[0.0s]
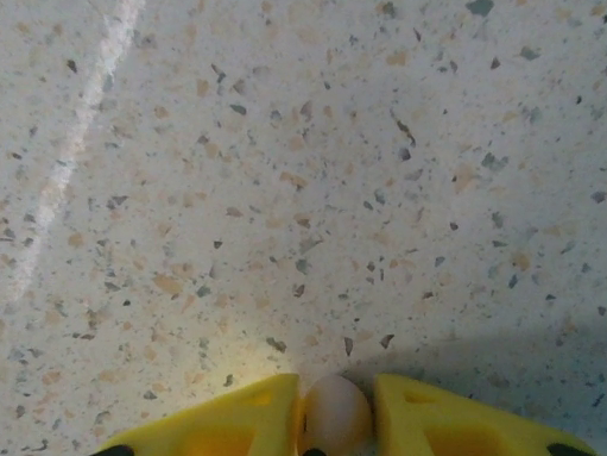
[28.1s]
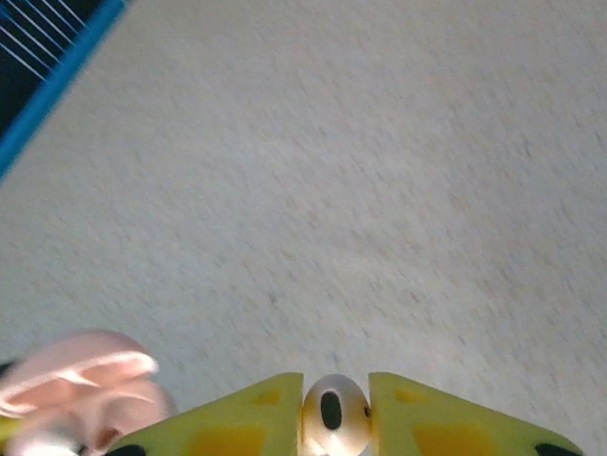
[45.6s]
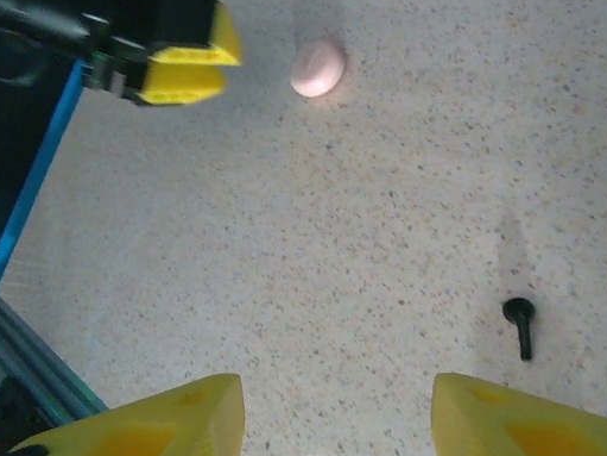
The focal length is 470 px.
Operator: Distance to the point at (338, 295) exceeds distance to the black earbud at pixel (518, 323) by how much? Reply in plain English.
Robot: By about 3.3 inches.
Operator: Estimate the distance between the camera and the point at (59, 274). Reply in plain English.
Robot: Around 21.9 inches.
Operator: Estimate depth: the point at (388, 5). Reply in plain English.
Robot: Depth: 14.3 inches.
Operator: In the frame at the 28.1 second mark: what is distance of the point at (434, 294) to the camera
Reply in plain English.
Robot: The camera is 12.0 inches from the point at (434, 294).
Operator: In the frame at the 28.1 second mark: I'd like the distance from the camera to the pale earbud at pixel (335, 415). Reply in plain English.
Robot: Approximately 3.3 inches.
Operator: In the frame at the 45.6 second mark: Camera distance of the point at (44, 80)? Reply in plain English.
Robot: That's 27.5 inches.
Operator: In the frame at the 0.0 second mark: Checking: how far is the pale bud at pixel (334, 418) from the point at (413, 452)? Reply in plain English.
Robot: Best guess: 0.9 inches.
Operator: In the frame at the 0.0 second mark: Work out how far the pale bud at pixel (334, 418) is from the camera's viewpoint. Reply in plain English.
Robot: Estimated at 3.3 inches.
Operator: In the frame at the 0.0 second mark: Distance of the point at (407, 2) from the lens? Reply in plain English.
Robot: About 3.1 inches from the camera.
